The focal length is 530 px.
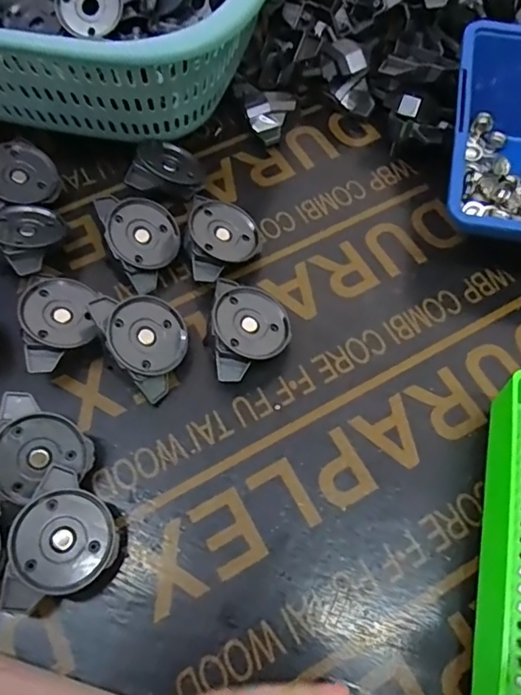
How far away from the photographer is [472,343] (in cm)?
29.5

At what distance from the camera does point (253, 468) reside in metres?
0.264

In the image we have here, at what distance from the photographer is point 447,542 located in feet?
0.813

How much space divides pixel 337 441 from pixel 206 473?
0.068m

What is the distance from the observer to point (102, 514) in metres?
0.240

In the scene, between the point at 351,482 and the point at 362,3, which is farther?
the point at 362,3

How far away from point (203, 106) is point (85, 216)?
10.2 cm

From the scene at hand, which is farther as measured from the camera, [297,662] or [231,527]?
[231,527]

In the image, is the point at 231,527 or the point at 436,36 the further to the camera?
the point at 436,36

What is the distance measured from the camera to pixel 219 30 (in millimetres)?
272

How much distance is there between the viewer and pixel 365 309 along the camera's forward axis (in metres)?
0.305

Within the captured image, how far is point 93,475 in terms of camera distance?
10.32 inches

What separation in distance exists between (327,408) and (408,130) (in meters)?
0.189

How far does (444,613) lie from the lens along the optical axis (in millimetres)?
234

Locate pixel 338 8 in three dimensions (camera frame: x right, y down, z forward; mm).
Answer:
(56, -242, 376)

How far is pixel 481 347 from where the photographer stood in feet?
0.963

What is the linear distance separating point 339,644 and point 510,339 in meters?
0.184

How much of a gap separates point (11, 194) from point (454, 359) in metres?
0.280

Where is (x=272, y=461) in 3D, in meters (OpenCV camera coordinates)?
(0.006, 0.057, 0.265)

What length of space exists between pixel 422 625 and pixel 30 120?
1.196 ft

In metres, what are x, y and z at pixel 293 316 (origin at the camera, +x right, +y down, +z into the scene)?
(0.019, -0.018, 0.302)

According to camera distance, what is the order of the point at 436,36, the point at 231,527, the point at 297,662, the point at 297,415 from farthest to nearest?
1. the point at 436,36
2. the point at 297,415
3. the point at 231,527
4. the point at 297,662

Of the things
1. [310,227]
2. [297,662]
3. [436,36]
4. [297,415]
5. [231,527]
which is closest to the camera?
[297,662]
